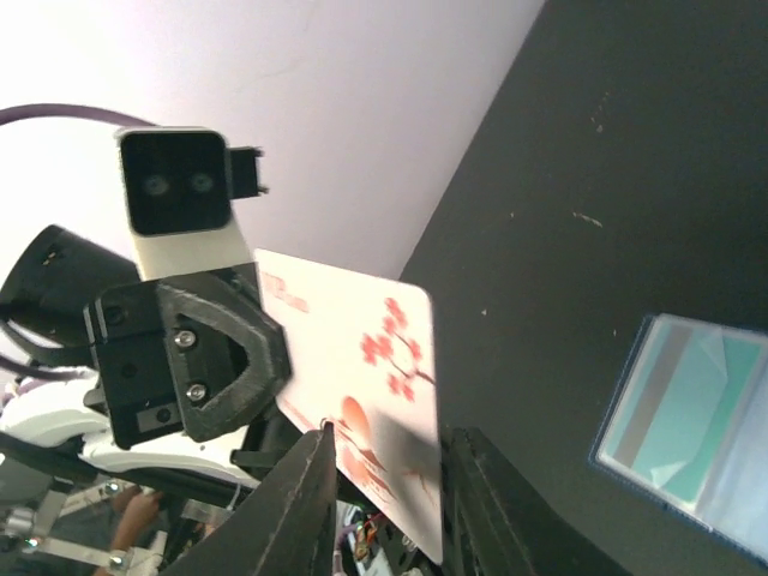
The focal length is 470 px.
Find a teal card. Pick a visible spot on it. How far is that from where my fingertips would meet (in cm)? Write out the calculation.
Where the fingertips would meet: pixel (392, 453), depth: about 9.6 cm
Teal card: pixel (672, 420), depth: about 24.8 cm
Ahead = object depth - fingertip depth = 24.8 - 9.6 = 15.2 cm
Right of the fingertips: about 15.4 cm
Down from the fingertips: about 3.7 cm
Straight-line distance = sqrt(ahead^2 + right^2 + down^2) = sqrt(15.2^2 + 15.4^2 + 3.7^2) = 22.0 cm
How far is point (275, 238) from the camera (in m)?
0.703
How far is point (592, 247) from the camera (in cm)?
36.9
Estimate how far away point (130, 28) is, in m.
0.596
